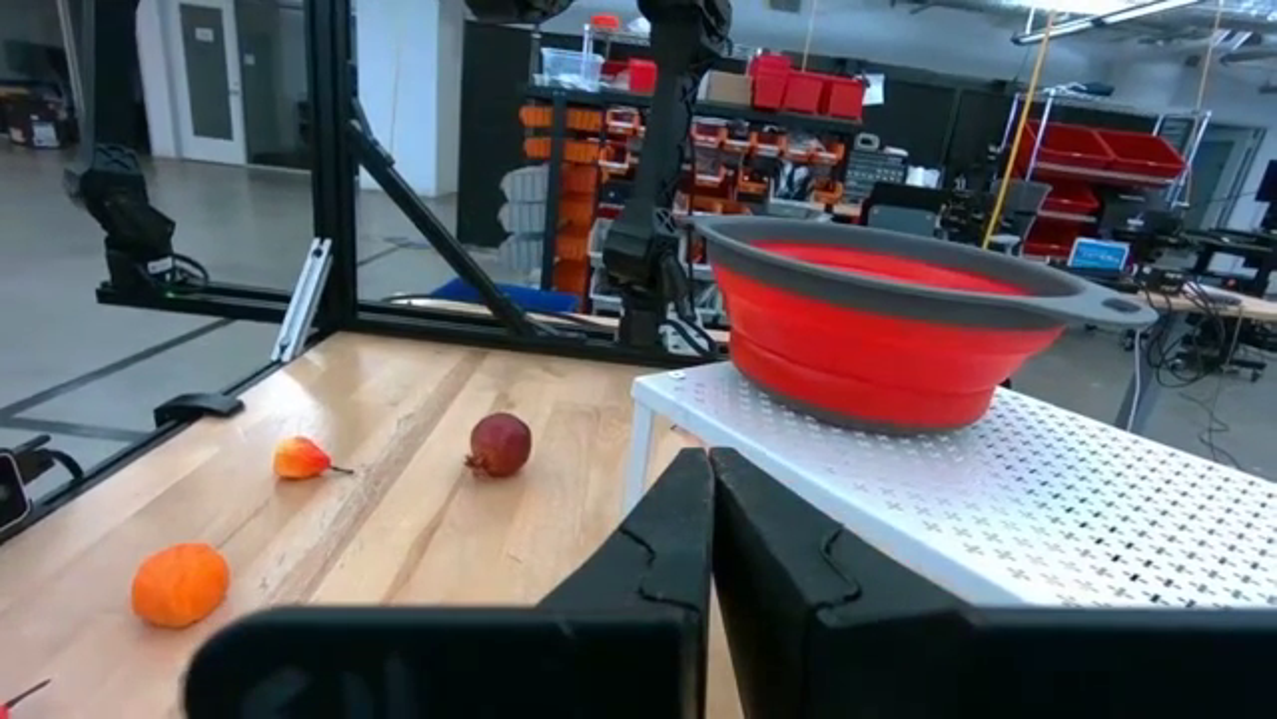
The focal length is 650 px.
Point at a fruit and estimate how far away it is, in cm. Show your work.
Position in the image: (499, 436)
Endpoints: (493, 477), (506, 414)
Span in pixels = √((506 - 493)² + (477 - 414)²) = 64 px
Actual span ≈ 4.8 cm
Depth = focal length · actual span / span in pixels = 650 · 4.8 / 64 = 48.8 cm
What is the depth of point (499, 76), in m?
3.949
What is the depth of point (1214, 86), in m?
4.403
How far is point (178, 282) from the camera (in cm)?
77.4
